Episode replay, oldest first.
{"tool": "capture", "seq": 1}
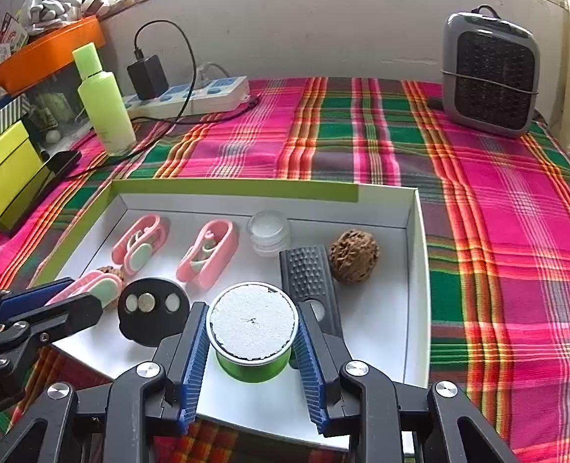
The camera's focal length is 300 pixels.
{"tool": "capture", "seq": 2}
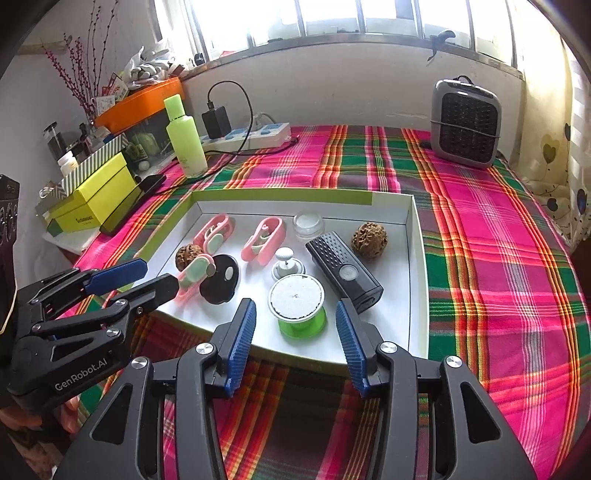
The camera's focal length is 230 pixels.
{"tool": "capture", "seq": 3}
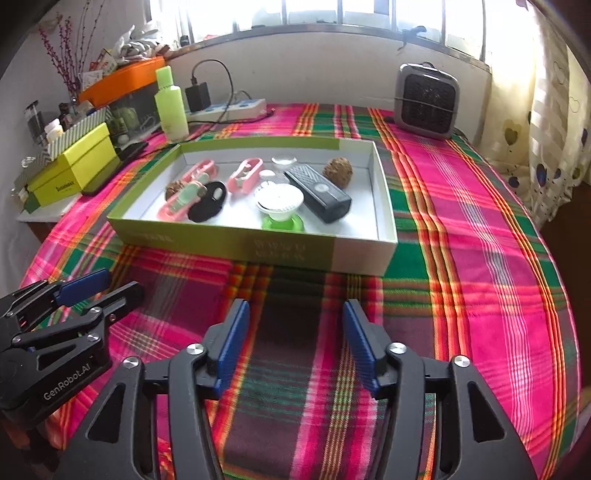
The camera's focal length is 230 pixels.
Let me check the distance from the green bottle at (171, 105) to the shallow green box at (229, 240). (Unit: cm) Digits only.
33.9

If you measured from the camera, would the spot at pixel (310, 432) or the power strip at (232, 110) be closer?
spot at pixel (310, 432)

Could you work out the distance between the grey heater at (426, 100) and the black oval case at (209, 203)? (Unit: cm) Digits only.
37.5

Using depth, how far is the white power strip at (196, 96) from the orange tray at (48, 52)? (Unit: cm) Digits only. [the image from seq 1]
31.6

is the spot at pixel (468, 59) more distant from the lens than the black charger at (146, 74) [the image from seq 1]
No

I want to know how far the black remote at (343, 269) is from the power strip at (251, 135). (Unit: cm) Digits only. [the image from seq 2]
35.4

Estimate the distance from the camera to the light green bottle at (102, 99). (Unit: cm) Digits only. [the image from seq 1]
29.1

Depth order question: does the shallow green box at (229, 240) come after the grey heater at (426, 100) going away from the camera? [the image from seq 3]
No

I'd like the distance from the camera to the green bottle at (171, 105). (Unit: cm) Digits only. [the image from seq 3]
30.2

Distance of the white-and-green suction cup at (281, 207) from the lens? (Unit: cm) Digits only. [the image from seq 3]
15.1

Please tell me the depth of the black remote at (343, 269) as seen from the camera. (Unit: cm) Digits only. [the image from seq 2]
15.2

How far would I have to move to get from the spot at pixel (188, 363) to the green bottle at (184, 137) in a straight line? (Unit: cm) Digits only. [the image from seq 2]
36.1

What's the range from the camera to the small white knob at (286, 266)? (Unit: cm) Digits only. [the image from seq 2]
16.2

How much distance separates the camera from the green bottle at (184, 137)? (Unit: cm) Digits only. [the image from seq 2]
31.3

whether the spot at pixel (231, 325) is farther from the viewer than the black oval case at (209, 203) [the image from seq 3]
No

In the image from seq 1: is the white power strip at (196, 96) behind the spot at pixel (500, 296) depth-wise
Yes

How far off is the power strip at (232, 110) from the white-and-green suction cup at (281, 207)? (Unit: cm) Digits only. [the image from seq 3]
36.1

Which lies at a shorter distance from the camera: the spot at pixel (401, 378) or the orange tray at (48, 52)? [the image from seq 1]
spot at pixel (401, 378)

